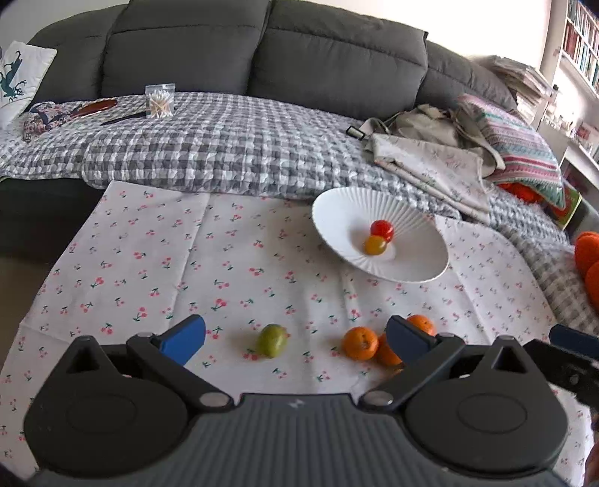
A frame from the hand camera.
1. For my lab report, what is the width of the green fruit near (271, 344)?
2.6 centimeters.
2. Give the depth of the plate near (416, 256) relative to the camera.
38.5 centimeters.
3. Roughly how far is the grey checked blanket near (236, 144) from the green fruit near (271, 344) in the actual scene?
34.8 centimeters.
